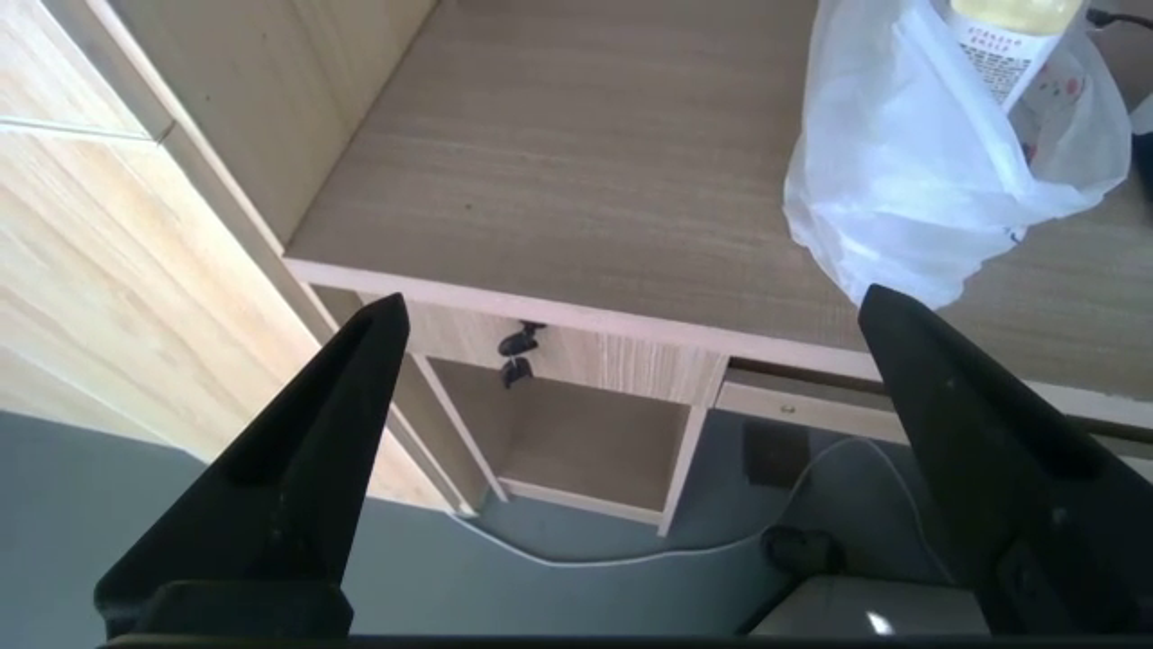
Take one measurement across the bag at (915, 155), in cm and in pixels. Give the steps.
Real size ~ 17.4 cm
Opposite edges: (800, 136), (1109, 189)
Size in pixels = sqrt((1109 - 800)**2 + (189 - 136)**2) = 314 px
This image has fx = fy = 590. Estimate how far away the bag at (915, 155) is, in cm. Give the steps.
Depth = focal length * real size / size in pixels = 590 * 17.4 / 314 = 32.7 cm
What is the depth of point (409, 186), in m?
0.453
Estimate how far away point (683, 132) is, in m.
0.475
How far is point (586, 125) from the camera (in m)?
0.483
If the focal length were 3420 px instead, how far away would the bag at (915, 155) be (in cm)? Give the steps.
Depth = focal length * real size / size in pixels = 3420 * 17.4 / 314 = 189.5 cm
